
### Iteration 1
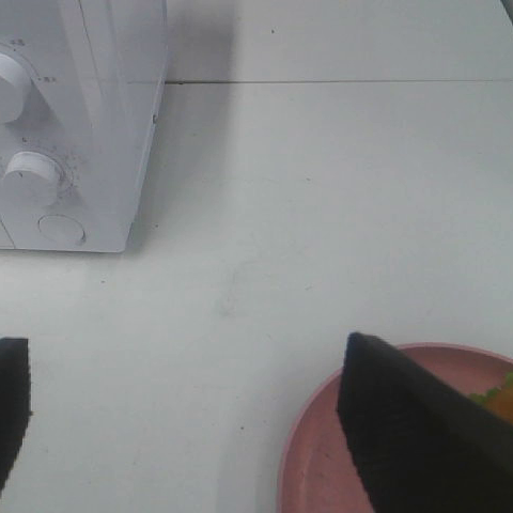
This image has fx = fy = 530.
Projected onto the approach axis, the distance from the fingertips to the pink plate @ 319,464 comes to 15.4 cm.

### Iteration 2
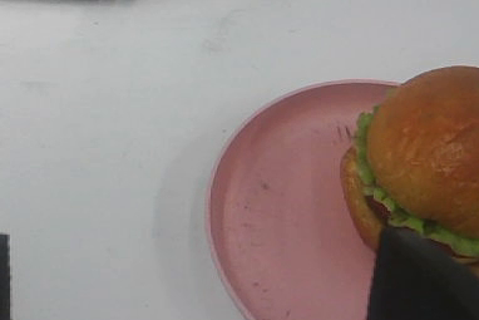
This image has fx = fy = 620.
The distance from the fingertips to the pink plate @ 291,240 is 27.5 cm.
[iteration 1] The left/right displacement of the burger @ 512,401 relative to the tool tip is 16.5 cm right.
